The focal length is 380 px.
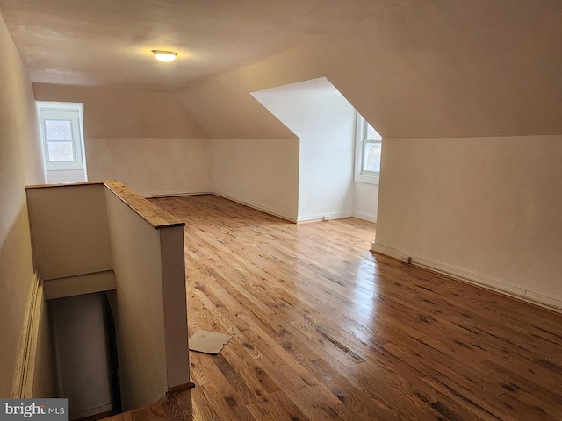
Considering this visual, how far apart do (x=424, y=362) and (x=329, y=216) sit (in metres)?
4.11

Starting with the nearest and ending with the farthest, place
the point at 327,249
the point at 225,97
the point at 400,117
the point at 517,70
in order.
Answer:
the point at 517,70, the point at 400,117, the point at 327,249, the point at 225,97

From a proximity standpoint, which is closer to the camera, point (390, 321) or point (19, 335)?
point (19, 335)

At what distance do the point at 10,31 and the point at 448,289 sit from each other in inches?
173

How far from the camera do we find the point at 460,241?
361 centimetres

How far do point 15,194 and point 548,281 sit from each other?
161 inches

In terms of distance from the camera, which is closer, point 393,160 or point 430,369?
point 430,369

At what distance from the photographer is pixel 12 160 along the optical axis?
2.72 metres

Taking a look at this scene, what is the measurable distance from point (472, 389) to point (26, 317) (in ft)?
9.52

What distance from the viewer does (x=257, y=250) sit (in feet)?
15.0

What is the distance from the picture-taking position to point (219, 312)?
2.96 meters

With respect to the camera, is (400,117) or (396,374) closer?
(396,374)

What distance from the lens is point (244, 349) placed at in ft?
8.02

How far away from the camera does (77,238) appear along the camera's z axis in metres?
4.00

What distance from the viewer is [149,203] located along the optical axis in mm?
2660

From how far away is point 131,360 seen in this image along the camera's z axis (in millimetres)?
3551

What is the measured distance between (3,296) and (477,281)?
3.55 m

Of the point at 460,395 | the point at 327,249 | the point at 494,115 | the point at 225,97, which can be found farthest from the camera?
the point at 225,97

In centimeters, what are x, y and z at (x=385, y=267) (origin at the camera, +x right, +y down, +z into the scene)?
(110, 60, 402)

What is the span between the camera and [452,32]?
2533mm

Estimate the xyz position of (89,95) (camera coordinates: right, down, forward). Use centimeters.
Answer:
(-339, -204, 675)

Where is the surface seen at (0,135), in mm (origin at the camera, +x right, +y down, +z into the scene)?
(-1633, -437, 2223)

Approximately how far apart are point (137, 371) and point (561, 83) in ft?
12.2
